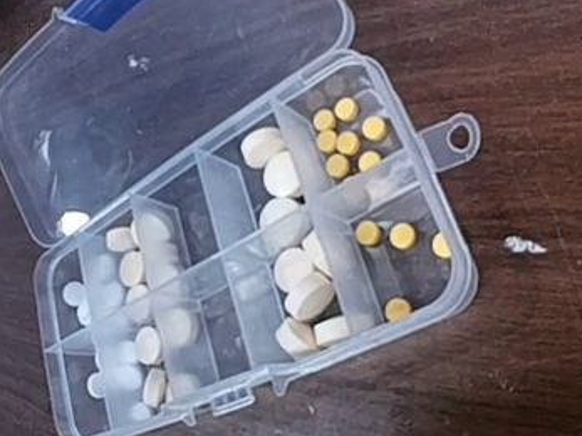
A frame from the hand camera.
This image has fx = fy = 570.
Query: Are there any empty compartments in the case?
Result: Yes, some of the middle compartments look empty.
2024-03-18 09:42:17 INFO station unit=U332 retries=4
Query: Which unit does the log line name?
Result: The log line names unit U332.
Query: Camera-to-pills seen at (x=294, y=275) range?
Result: 13.2 cm
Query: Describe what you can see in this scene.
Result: A clear plastic case with several compartments sits open on a dark, wood-grained surface. Small round tablets are sorted inside it, some white, some cream and some yellow. A small pale scrap lies on the surface to the right of the case.
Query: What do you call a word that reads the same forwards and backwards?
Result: A palindrome
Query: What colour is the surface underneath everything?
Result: Dark brown
